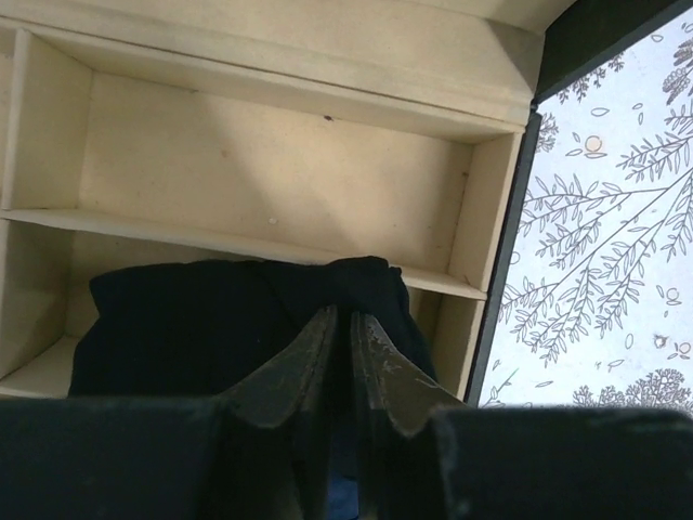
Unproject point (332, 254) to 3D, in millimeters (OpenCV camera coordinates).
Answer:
(-6, -2, 193)

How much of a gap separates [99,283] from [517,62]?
0.545ft

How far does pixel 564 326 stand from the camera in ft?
0.72

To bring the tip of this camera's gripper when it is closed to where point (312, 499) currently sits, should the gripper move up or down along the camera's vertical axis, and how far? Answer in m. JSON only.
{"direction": "down", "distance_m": 0.021}

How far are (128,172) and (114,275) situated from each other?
0.05 metres

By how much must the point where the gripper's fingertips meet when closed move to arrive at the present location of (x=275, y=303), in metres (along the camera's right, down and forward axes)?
(-0.023, -0.005, 0.009)

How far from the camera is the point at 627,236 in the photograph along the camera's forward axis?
0.21 metres

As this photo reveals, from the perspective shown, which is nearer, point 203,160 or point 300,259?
point 300,259

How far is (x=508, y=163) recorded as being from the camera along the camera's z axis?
0.529 ft

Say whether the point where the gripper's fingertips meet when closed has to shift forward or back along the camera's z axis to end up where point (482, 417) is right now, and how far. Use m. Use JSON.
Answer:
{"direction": "back", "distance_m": 0.116}

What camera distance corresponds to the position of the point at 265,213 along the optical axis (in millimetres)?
198

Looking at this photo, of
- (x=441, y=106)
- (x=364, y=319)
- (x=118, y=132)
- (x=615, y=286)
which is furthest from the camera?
(x=615, y=286)

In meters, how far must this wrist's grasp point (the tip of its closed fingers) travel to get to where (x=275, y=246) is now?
0.05

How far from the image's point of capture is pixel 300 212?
199mm

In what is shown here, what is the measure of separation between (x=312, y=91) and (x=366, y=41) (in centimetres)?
2.4

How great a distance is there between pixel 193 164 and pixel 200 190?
0.43 inches

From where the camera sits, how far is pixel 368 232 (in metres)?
0.20

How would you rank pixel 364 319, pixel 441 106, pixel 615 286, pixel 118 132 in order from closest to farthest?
pixel 364 319 < pixel 441 106 < pixel 118 132 < pixel 615 286

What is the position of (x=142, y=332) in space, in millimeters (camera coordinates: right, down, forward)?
(-72, 25, 163)

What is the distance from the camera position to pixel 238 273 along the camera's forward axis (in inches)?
6.43

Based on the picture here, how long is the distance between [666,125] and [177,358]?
0.23 meters

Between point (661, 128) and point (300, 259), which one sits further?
point (661, 128)

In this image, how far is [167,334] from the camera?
16.2cm

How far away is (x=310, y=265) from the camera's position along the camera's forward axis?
0.16 meters

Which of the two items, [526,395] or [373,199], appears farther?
[526,395]

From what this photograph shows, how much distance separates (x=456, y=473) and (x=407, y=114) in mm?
148

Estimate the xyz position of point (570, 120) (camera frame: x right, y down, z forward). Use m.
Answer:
(0.099, -0.062, 0.206)
